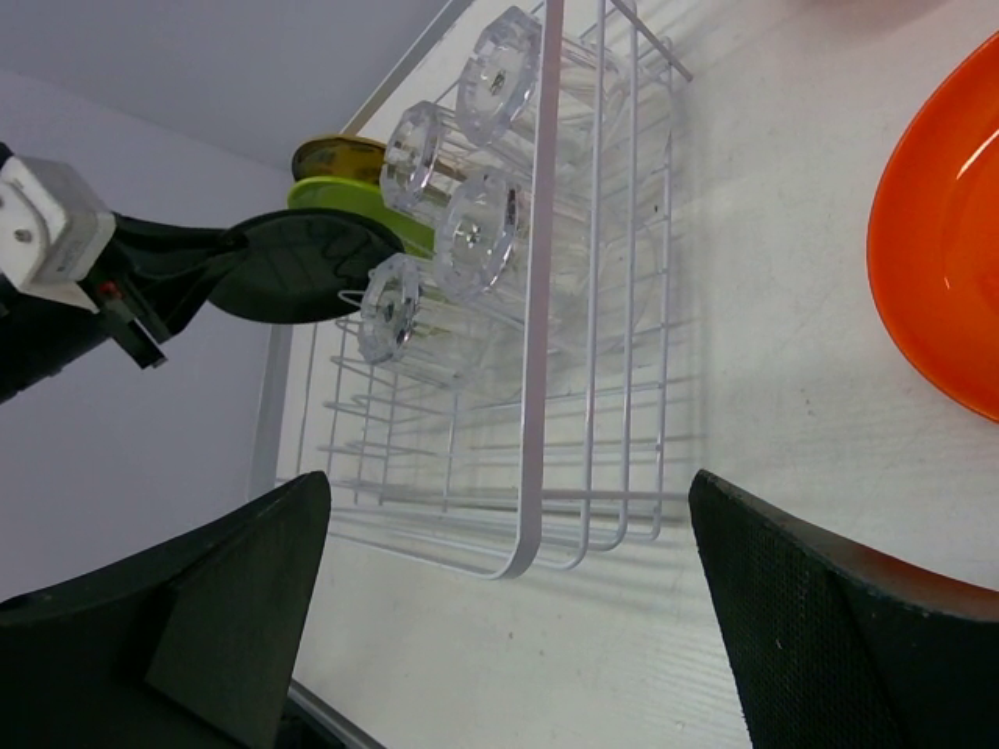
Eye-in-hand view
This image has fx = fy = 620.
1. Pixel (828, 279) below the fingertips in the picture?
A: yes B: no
B
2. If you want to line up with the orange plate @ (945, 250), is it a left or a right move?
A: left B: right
B
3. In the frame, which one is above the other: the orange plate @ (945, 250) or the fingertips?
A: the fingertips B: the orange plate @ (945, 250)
B
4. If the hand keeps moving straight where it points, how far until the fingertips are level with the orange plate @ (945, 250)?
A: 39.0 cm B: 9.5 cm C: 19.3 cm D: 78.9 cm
B
